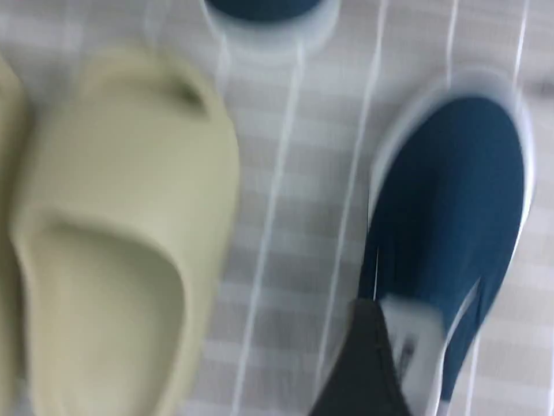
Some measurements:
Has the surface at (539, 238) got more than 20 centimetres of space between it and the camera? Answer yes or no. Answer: yes
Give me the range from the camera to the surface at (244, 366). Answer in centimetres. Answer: ~33.5 centimetres
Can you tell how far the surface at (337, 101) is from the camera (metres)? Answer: ~0.347 metres
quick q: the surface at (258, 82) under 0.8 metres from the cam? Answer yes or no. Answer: yes
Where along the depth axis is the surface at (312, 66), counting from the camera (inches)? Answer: ~13.7 inches
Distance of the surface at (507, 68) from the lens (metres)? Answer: ~0.351 metres
